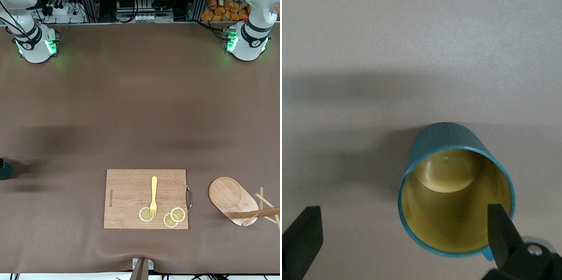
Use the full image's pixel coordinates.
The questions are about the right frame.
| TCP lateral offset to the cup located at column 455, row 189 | Right 4.3 centimetres |
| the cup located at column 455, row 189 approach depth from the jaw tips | 11.6 centimetres |
